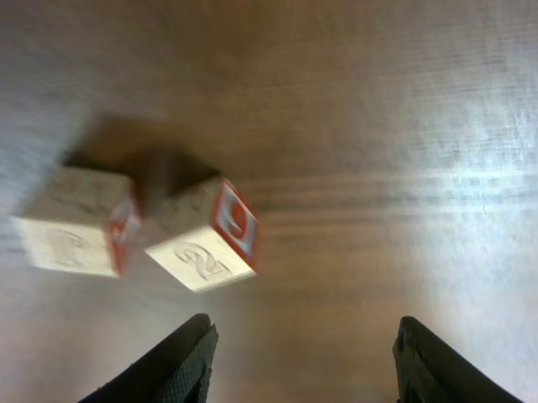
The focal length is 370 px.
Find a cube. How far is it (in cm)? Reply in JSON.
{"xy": [77, 222], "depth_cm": 13.5}
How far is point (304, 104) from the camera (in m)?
0.128
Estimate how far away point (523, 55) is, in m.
0.116
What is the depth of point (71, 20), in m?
0.110
